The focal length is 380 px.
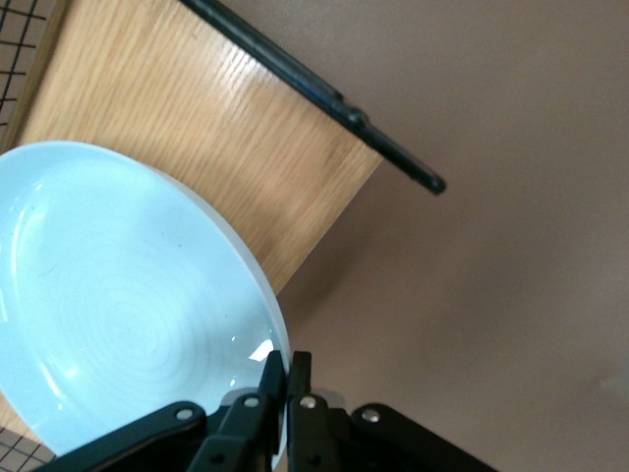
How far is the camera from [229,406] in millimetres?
123

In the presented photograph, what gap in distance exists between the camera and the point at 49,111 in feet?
0.579

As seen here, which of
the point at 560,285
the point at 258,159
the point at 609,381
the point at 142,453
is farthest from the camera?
the point at 609,381

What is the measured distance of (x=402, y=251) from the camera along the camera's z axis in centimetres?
36.4

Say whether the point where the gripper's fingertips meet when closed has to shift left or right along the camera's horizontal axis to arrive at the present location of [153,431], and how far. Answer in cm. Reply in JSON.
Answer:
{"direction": "left", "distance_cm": 3.4}

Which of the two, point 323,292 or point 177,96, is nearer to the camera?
point 177,96

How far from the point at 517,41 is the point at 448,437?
42.3cm

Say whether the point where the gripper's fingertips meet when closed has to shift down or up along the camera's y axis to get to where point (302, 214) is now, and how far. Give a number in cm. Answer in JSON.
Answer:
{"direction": "up", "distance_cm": 7.1}

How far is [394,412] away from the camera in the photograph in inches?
4.42

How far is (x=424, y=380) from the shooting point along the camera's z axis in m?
0.420

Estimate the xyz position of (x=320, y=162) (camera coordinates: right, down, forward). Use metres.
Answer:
(0.002, -0.036, 0.181)

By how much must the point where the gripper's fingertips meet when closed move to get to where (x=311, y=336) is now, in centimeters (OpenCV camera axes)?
(0.4, 4.5, 23.9)

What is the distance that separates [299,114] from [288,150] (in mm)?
17

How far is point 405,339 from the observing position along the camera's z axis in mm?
401

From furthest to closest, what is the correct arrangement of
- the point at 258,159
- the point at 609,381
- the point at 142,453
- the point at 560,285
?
the point at 609,381 → the point at 560,285 → the point at 258,159 → the point at 142,453

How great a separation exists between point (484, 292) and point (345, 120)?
0.283 meters

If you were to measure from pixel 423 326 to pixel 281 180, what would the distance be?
273mm

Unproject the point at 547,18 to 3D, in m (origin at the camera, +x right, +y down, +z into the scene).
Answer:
(0.179, -0.170, 0.292)

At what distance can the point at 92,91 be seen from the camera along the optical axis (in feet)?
0.564

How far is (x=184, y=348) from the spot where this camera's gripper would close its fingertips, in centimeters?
5.9

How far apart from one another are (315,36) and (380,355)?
0.314 metres

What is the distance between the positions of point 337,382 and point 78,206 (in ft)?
1.096

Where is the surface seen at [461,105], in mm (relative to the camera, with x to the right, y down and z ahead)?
(121, -110, 316)

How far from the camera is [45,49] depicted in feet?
0.546

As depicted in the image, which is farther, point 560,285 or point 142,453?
point 560,285

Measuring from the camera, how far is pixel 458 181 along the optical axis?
1.112 feet

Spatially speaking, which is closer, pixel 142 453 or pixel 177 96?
pixel 142 453
